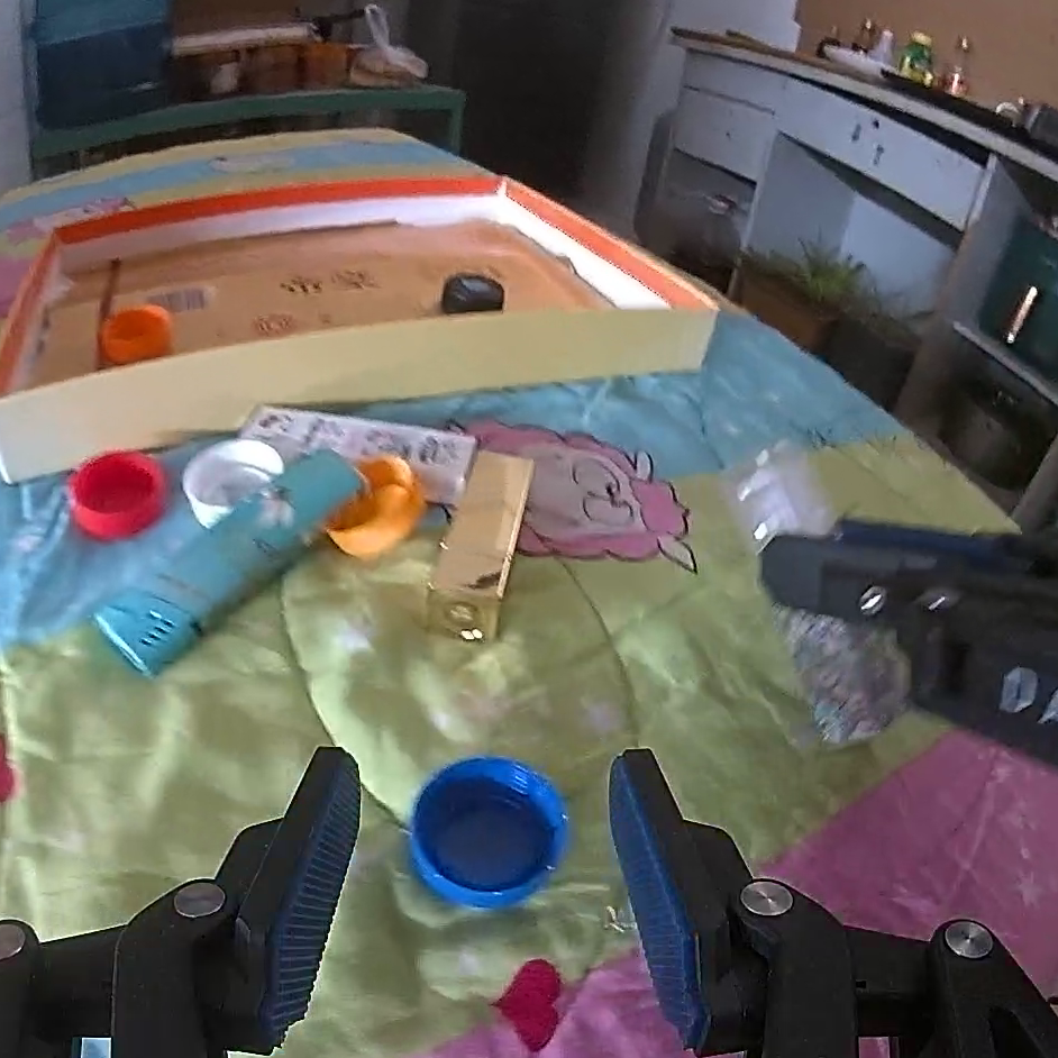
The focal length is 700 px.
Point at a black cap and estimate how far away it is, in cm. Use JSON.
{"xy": [467, 290], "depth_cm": 30.0}
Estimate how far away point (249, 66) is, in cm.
94.5
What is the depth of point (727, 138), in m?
1.273
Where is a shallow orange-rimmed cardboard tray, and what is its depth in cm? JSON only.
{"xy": [629, 315], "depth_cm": 26.3}
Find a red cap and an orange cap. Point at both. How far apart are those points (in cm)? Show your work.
Red cap: at (118, 492), depth ≈ 19.5 cm
Orange cap: at (392, 502), depth ≈ 19.0 cm
Difference in the image plane ≈ 9.0 cm
Depth difference = 19.5 - 19.0 = 0.5 cm
Straight-line distance = √(difference in the image plane² + depth difference²) = √(9.0² + 0.5²) = 9.0 cm
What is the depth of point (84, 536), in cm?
18.4
